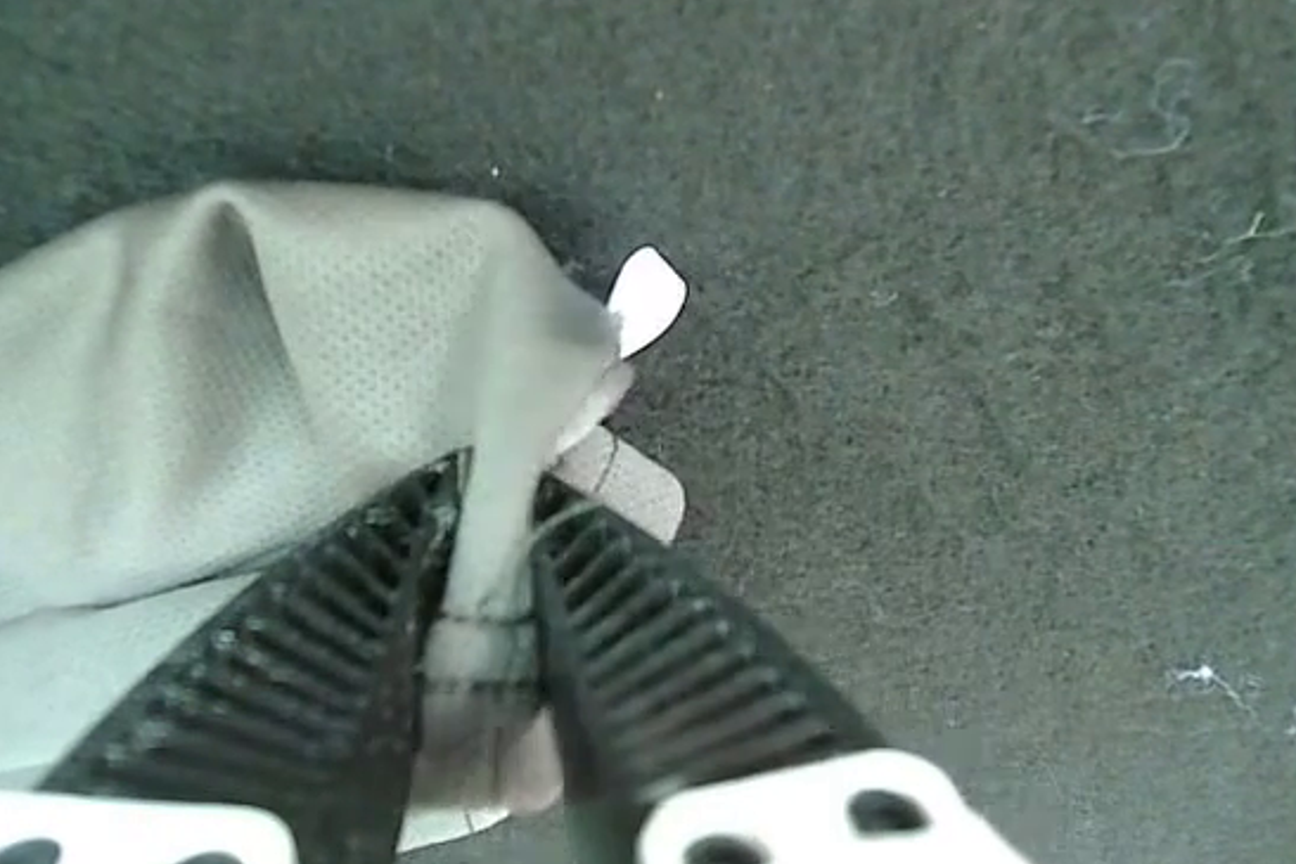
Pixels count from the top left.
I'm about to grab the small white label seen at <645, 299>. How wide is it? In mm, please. 11 millimetres
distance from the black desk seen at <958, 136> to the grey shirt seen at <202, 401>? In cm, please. 11 centimetres
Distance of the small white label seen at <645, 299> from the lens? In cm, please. 15 centimetres
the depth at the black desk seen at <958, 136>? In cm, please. 15 centimetres
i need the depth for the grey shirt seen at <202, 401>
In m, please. 0.15 metres
